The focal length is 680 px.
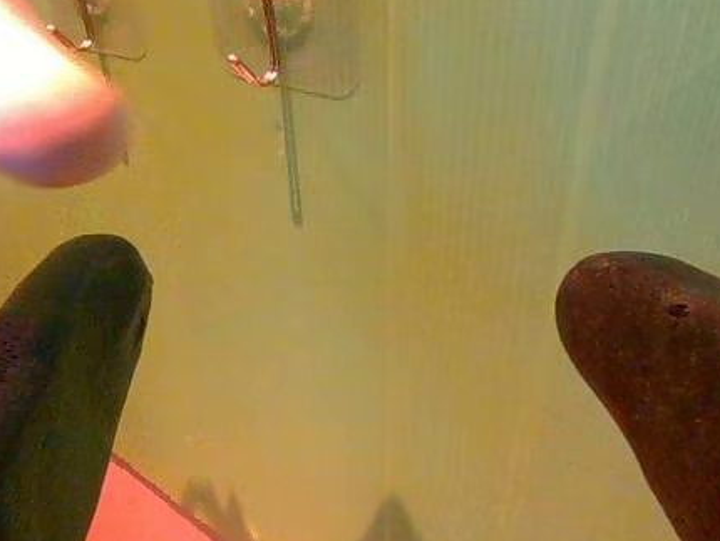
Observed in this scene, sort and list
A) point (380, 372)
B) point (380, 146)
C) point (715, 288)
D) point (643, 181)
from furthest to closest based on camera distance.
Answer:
1. point (380, 372)
2. point (380, 146)
3. point (643, 181)
4. point (715, 288)

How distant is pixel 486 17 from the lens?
0.15 m

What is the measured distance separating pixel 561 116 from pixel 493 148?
2.0cm

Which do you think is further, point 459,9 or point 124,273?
point 459,9

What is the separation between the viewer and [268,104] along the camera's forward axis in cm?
21.2

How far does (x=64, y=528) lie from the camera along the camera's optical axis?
0.227 ft

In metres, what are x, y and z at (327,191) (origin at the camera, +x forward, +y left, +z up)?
(0.215, 0.011, 0.025)

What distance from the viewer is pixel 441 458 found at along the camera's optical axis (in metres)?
0.24

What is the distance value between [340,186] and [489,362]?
0.07m

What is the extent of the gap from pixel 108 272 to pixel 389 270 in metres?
0.13

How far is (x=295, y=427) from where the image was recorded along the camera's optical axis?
0.29 meters

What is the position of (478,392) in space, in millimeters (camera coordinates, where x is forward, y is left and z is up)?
(214, -36, -37)

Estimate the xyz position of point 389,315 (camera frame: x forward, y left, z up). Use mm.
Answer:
(223, -9, -15)

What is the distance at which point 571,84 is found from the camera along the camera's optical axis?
150 millimetres

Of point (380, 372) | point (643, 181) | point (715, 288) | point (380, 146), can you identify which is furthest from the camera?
point (380, 372)

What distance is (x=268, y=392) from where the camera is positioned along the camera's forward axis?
0.971 feet

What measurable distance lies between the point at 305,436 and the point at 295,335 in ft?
0.18

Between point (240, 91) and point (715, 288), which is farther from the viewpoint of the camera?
point (240, 91)

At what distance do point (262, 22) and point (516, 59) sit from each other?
8.2 centimetres

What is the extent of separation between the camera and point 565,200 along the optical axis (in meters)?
0.17

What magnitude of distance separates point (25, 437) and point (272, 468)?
0.904ft

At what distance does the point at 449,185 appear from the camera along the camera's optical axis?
18.4 cm

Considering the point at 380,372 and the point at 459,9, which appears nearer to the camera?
the point at 459,9
